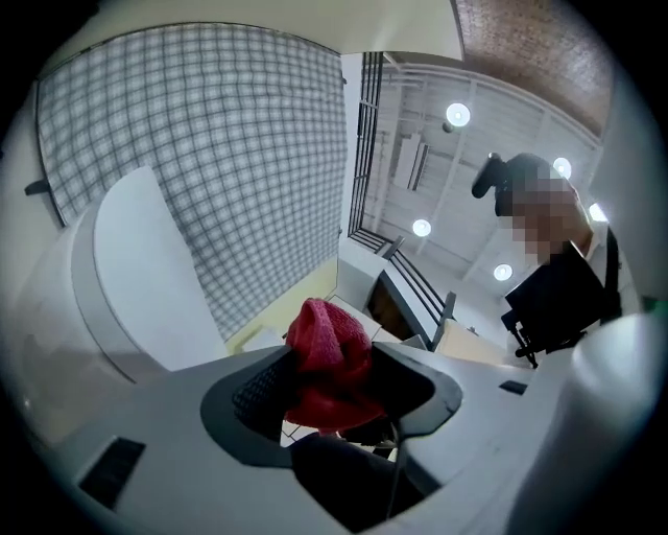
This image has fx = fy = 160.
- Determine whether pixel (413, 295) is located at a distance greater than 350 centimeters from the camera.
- No
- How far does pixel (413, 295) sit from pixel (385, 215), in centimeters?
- 326.3 centimeters
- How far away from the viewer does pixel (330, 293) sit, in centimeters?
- 238.5 centimeters
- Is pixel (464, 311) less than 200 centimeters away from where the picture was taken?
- No
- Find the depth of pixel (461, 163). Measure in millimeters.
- 2798 millimeters
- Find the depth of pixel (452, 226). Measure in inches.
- 148.3 inches
